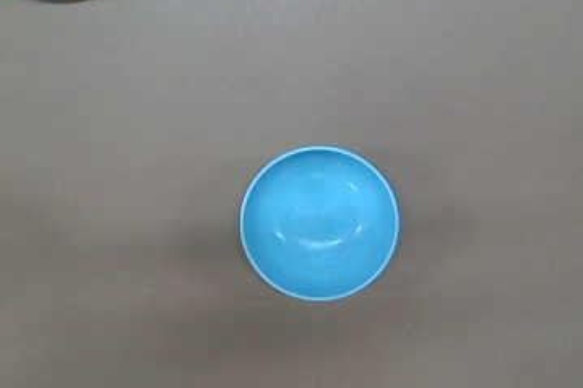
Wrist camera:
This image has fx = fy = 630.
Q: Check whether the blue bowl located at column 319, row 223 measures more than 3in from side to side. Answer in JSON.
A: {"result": true}
